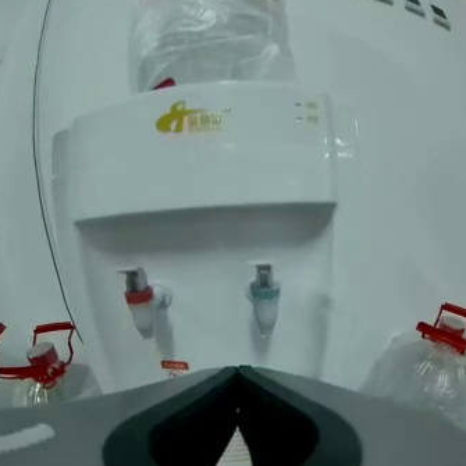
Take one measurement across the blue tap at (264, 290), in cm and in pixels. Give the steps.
Physical size ≈ 5.8 cm
Opposite edges: (264, 264), (264, 333)
Size in the image = 333 − 264 = 69 px
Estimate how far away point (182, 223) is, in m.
0.194
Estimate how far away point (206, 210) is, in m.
0.167
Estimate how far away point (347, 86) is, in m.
0.383
